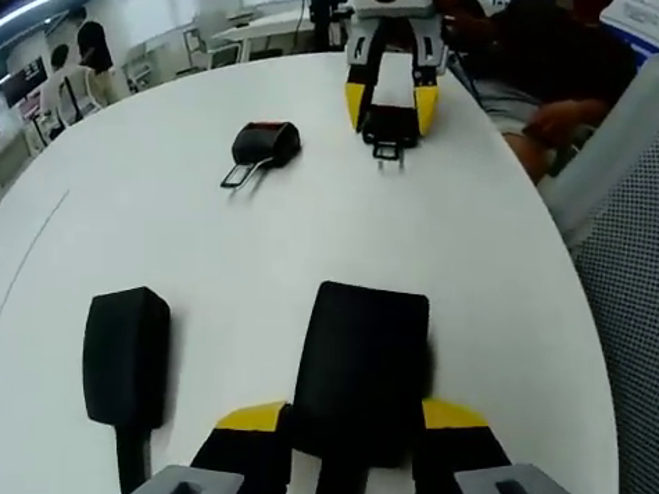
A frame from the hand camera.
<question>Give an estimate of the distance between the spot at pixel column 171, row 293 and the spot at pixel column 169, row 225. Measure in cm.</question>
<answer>6.6 cm</answer>
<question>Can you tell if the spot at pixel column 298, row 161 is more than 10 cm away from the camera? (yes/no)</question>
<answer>yes</answer>
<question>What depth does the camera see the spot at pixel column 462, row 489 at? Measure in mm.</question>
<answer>44 mm</answer>
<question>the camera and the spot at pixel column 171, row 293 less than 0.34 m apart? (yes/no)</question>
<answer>yes</answer>
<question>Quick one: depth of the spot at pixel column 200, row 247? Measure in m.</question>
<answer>0.184 m</answer>
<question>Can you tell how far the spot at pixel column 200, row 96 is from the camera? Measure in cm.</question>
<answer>41.3 cm</answer>
